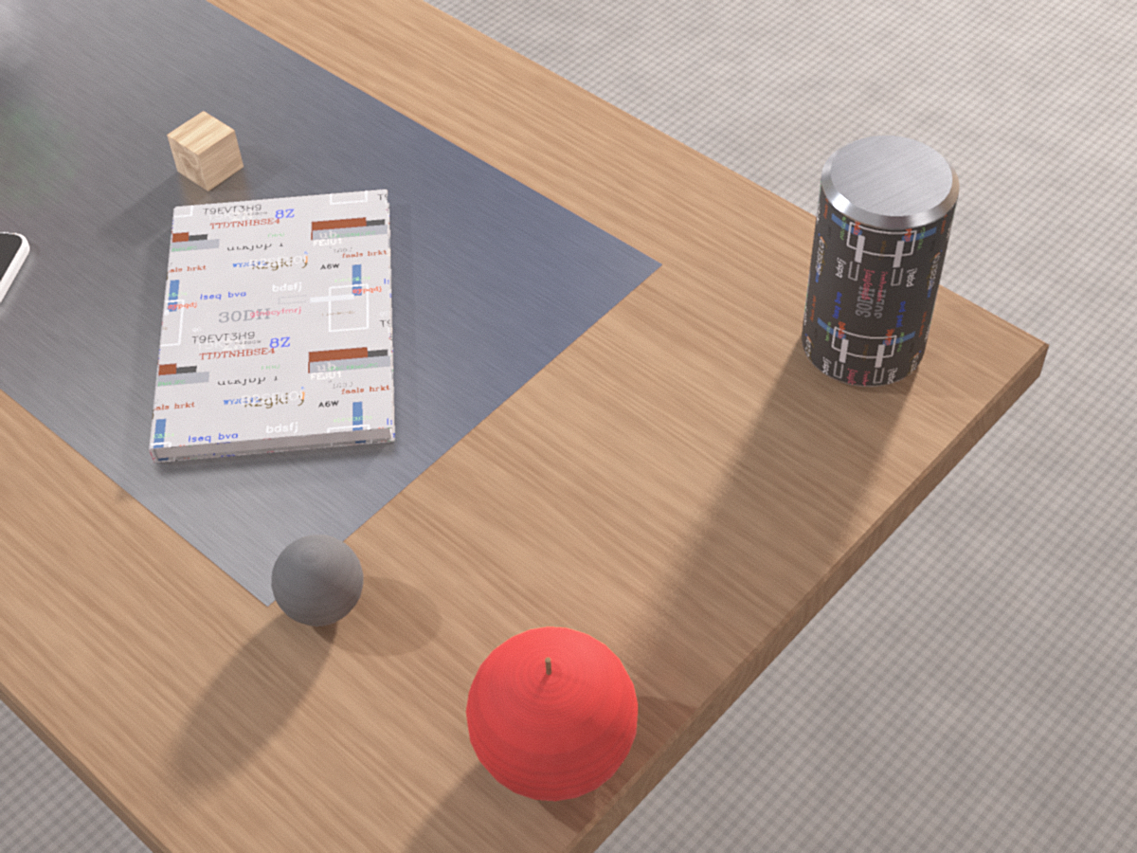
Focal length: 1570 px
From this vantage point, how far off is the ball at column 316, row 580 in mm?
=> Approximately 715 mm.
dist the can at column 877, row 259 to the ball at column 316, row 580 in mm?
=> It's about 306 mm.
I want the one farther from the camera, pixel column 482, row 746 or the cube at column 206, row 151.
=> The cube at column 206, row 151 is further.
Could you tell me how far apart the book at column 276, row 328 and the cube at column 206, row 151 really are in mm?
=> About 141 mm.
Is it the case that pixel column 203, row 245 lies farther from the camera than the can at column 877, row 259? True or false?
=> True
